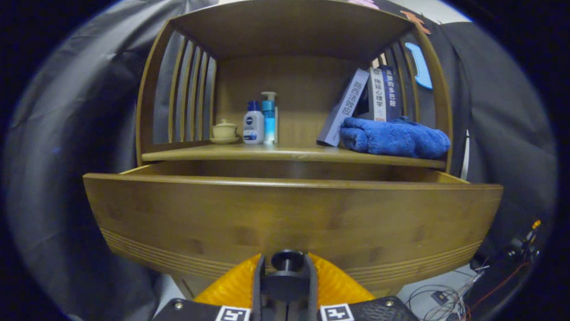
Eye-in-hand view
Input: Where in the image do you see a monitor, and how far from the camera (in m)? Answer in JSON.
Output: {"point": null, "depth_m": null}
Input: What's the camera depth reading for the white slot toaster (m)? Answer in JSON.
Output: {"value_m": null}
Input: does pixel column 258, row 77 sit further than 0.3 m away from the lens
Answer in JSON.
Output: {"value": true}
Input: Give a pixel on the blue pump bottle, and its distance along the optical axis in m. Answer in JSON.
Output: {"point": [269, 118], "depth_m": 0.524}
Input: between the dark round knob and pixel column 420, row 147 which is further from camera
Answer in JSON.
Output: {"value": "pixel column 420, row 147"}
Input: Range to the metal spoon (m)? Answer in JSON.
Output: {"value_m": null}
